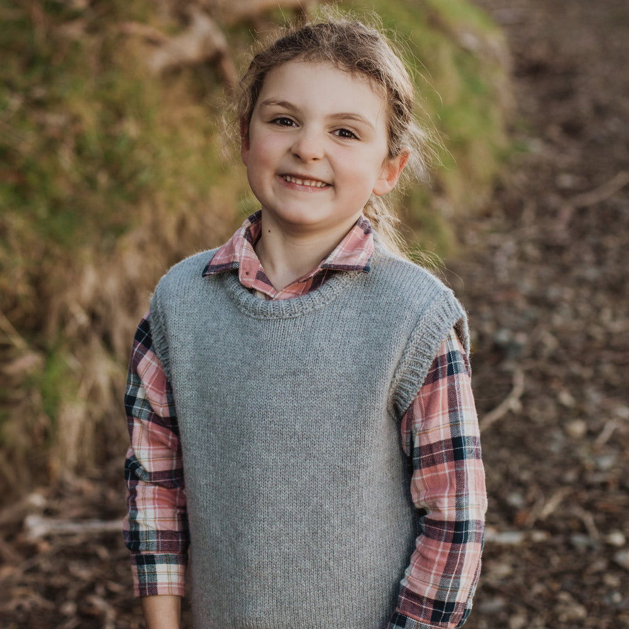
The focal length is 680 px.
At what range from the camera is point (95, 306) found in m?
3.32

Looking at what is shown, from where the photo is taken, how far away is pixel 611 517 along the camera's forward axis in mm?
2770

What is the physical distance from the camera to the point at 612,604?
2.36 metres

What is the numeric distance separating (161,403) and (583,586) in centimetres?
179

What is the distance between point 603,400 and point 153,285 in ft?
7.95

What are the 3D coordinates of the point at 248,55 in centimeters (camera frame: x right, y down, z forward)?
(-17, -68, 179)

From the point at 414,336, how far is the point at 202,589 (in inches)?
27.8

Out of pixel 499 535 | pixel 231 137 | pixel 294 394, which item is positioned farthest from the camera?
pixel 499 535

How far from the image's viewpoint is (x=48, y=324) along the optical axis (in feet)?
10.5

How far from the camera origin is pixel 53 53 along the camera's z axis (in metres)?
3.55

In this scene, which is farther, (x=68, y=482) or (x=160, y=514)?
(x=68, y=482)

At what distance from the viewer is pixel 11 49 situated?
3469mm

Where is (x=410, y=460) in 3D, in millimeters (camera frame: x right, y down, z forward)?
(200, 305, 1429)

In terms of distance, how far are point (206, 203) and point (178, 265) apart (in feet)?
7.72

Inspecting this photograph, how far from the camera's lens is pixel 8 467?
9.84 ft

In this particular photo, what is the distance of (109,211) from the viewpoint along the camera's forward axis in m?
3.40

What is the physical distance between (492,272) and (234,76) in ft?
7.51

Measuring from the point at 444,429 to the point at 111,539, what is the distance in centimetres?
203

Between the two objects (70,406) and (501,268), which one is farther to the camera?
(501,268)

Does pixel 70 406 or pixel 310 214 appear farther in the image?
pixel 70 406

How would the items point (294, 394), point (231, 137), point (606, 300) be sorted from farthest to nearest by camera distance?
point (606, 300)
point (231, 137)
point (294, 394)

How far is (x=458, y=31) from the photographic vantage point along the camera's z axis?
7.29m

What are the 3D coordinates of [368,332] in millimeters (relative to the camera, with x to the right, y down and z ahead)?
(106, 35, 1333)
